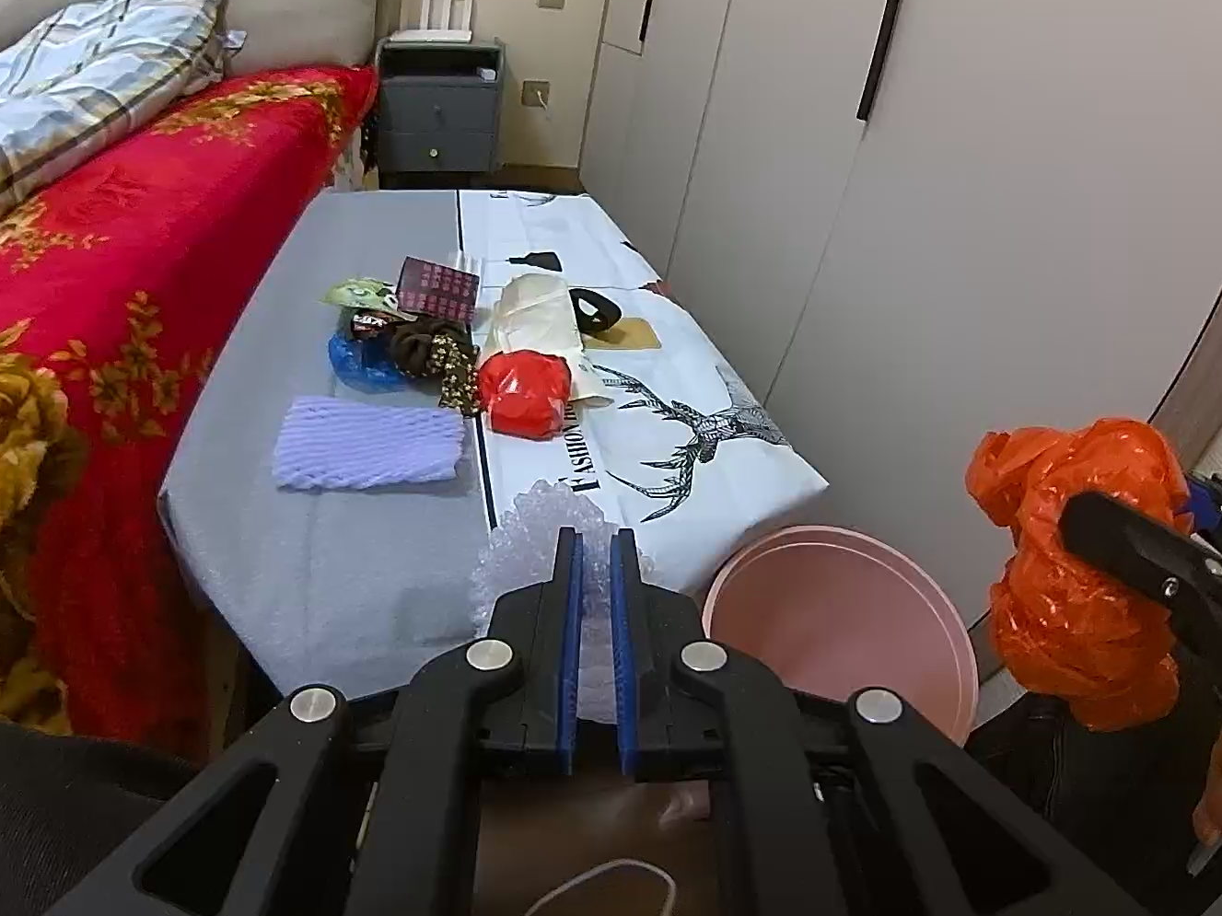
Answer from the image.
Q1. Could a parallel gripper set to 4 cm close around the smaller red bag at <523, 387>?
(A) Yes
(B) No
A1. B

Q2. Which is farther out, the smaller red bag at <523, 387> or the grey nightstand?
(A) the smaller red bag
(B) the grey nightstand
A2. B

